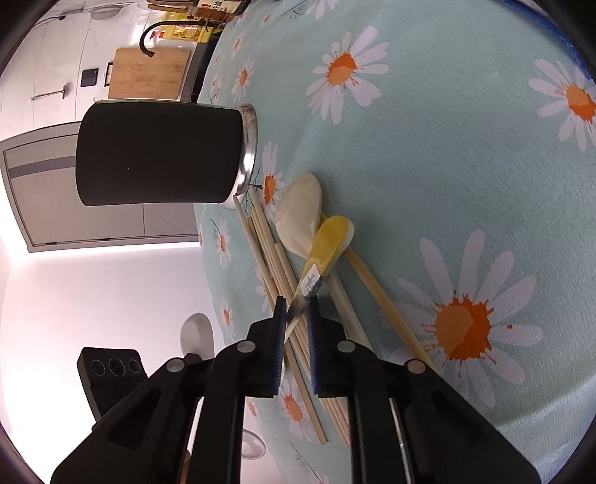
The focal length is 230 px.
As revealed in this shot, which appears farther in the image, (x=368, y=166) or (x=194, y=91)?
(x=194, y=91)

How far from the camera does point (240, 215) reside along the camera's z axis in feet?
0.684

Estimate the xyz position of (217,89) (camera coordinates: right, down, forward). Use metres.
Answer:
(-0.140, -0.283, 0.322)

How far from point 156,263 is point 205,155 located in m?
1.556

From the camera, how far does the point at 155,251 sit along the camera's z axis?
57.65 inches

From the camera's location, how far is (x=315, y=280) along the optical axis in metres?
0.102

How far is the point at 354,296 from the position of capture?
0.103 metres

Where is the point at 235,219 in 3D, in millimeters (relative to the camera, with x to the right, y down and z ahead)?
(-63, -29, 233)

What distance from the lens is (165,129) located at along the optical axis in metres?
0.147

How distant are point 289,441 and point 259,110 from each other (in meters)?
0.320

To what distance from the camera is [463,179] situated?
0.189 feet

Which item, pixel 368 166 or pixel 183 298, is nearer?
pixel 368 166

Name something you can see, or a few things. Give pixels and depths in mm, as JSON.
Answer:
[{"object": "yellow-handled small spoon", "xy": [328, 246], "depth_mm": 97}, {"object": "cream plastic spoon", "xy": [300, 212], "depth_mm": 117}]

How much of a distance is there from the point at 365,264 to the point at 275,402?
17.8 cm

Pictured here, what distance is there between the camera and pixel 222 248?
279 millimetres

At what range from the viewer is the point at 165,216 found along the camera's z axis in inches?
52.98

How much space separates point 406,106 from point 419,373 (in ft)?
0.326
